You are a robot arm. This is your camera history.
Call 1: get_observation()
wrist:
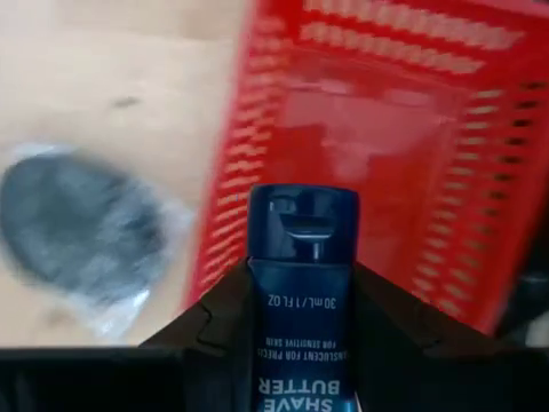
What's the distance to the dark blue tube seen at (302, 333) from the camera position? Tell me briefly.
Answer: Depth: 8.1 centimetres.
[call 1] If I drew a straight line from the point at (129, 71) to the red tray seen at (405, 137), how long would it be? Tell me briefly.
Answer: Somewhere around 14.7 centimetres.
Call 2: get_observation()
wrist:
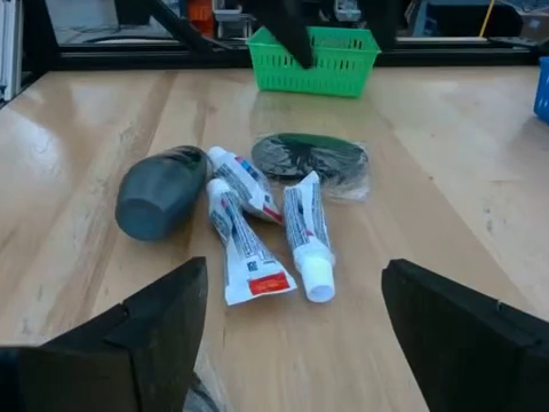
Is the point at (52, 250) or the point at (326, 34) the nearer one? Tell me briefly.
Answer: The point at (52, 250) is nearer the lens.
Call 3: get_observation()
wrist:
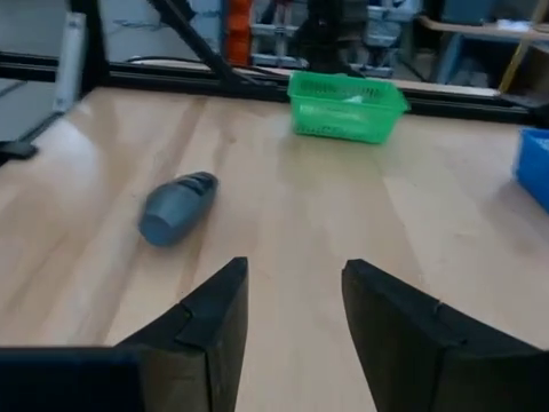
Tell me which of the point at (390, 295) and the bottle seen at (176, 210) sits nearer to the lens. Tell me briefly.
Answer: The point at (390, 295).
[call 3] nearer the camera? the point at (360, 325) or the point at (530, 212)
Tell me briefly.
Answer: It's the point at (360, 325).
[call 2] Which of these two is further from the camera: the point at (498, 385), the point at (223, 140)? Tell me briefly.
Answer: The point at (223, 140) sits farther back.
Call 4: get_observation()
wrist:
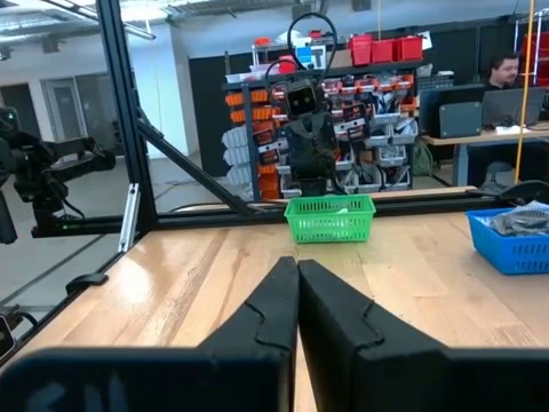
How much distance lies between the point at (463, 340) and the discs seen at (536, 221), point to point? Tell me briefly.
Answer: Around 23.0 centimetres.
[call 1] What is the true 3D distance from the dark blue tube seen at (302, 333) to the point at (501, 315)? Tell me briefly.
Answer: It comes to 16.1 centimetres.
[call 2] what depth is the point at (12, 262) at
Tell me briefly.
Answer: Roughly 21.0 centimetres.
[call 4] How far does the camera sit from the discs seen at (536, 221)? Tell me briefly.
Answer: Close to 49.7 centimetres.
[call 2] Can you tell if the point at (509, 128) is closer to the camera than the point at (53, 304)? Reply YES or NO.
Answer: NO
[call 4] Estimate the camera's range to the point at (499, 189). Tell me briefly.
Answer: Looks like 74.7 centimetres.
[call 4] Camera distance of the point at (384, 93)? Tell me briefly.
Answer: That's 216.0 centimetres.
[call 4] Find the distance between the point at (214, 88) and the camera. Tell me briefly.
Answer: Maybe 382.2 centimetres.
